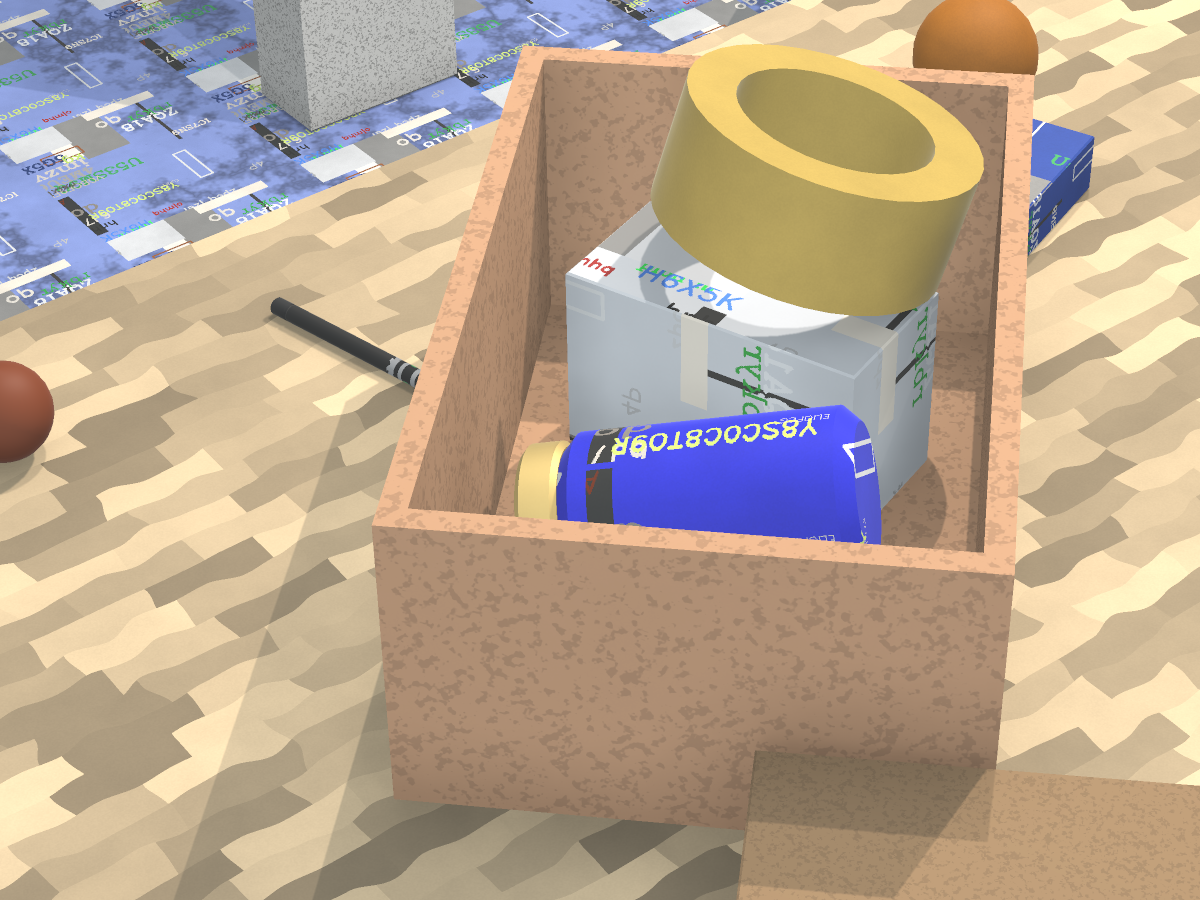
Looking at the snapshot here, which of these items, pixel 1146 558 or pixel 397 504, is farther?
pixel 1146 558

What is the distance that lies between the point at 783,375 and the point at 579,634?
0.167 meters

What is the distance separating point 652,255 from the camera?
108.8 cm

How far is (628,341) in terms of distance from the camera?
1.080 meters

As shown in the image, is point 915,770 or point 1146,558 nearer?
point 915,770

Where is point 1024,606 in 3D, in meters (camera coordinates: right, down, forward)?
(0.155, 0.057, 1.052)

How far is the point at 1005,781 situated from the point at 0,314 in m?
1.660

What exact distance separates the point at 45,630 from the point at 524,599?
223 millimetres

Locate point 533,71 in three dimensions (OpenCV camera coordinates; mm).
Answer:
(-26, -147, 1123)

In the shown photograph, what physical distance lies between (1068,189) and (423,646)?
44.3cm

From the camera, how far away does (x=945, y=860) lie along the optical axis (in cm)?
89.2

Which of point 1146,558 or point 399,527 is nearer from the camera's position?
point 399,527

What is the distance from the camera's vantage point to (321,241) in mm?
1247

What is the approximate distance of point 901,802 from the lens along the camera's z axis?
91.2 cm

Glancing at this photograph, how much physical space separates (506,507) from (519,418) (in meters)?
0.053

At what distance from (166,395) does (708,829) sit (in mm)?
324

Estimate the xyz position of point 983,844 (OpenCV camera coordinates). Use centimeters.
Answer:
(11.9, 12.2, 89.7)

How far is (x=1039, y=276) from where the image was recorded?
1.219 meters

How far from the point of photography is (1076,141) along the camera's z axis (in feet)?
4.104

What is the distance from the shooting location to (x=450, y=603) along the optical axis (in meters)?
0.921

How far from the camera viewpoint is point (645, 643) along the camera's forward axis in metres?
0.920
